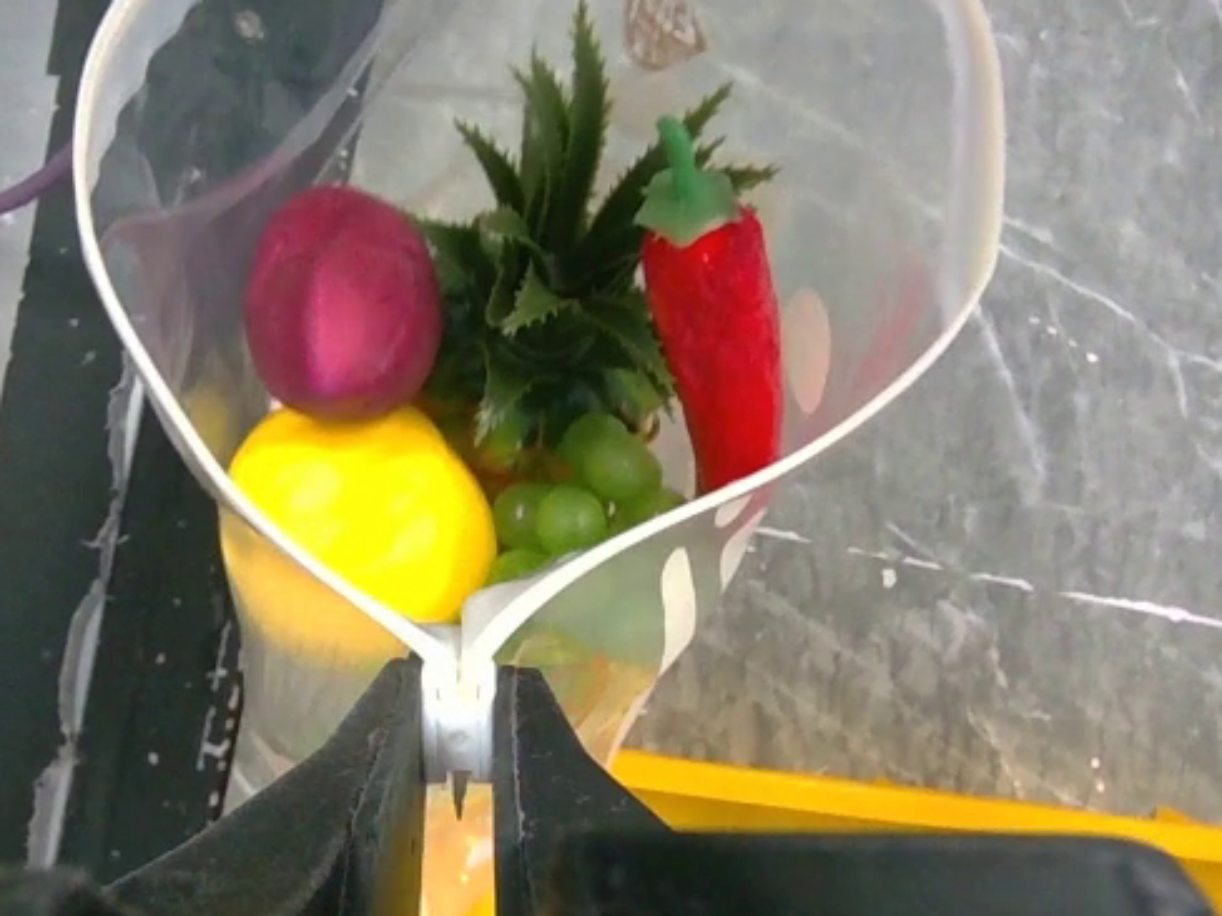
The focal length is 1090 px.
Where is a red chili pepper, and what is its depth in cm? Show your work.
Location: (701, 247)
Opposite edges: (652, 311), (775, 287)
Size in pixels = √((775 - 652)² + (311 - 287)²) = 125 px
Physical size ≈ 2.3 cm
Distance from the camera = focal length · physical size / size in pixels = 1090 · 2.3 / 125 = 20.1 cm
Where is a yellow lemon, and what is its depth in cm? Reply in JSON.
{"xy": [362, 485], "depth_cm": 22.0}
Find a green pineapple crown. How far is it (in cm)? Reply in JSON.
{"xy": [548, 347], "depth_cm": 23.4}
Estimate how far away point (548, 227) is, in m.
0.228
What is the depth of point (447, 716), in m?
0.132
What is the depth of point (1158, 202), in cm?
46.0
